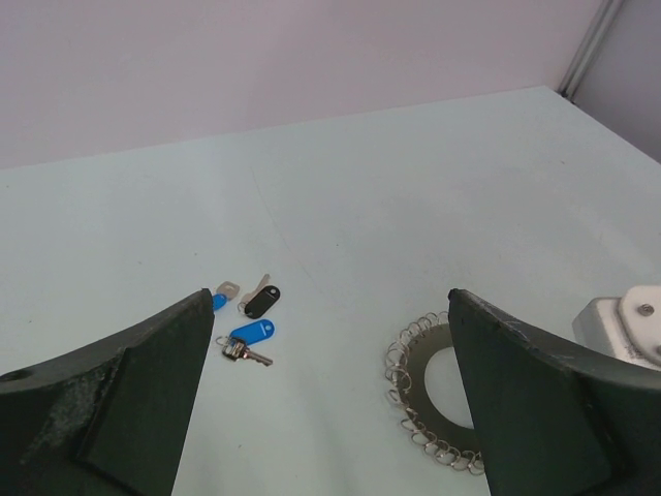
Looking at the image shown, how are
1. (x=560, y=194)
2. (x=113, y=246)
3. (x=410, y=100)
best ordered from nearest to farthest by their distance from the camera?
(x=113, y=246), (x=560, y=194), (x=410, y=100)

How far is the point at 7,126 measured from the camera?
0.533 meters

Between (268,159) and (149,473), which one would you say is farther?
(268,159)

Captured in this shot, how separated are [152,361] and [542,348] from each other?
0.093 metres

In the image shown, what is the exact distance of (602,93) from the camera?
84.7cm

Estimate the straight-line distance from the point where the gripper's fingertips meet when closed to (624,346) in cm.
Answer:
14.3

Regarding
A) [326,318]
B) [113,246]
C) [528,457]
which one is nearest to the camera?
[528,457]

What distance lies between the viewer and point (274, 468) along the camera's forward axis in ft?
1.123

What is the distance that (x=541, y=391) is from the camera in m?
0.084

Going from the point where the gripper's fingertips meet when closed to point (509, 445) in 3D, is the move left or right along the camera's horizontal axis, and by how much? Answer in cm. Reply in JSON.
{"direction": "right", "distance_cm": 4.5}

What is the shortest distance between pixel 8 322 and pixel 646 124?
106.6cm

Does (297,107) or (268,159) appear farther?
(297,107)

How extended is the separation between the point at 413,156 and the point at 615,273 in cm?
33.0

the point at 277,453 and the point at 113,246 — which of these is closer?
the point at 277,453

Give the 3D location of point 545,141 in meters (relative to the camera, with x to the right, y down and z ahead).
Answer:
(0.385, -0.200, 0.728)

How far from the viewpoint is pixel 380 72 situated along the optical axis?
27.40 inches

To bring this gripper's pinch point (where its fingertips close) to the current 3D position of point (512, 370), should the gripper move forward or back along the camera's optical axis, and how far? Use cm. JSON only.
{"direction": "back", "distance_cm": 5.2}

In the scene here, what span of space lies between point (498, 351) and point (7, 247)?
22.19 inches

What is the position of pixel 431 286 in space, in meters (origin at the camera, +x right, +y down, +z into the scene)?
(0.117, 0.043, 0.485)

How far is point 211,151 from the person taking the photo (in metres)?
0.627

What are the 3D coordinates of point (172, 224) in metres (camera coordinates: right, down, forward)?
(-0.207, -0.034, 0.517)

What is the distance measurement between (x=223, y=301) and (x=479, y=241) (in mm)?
340

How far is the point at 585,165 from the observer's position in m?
0.685

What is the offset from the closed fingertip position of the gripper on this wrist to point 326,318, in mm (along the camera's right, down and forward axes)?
(-6, 57, 295)

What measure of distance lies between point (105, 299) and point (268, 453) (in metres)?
0.244

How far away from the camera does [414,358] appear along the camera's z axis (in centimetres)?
42.1

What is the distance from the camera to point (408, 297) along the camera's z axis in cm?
47.2
